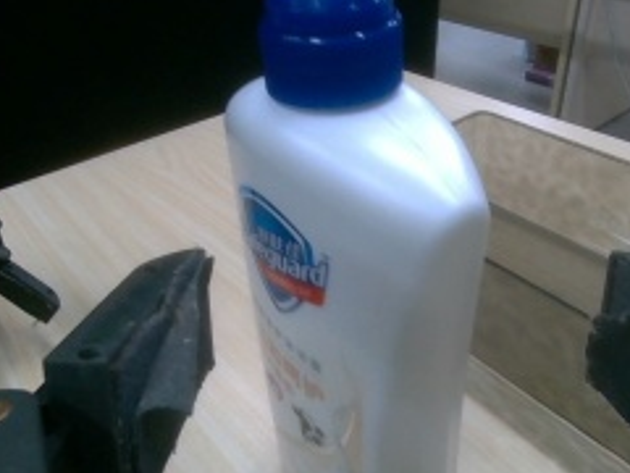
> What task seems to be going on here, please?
The gripper seems to be lining up to grasp a bottle on the table.
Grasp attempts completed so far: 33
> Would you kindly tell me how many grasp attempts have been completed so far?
33 grasp attempts.
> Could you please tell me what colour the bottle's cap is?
The bottle's cap is dark blue.
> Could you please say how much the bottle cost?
Sorry, I can't tell its price from a photo.
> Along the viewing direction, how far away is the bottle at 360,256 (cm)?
13.9
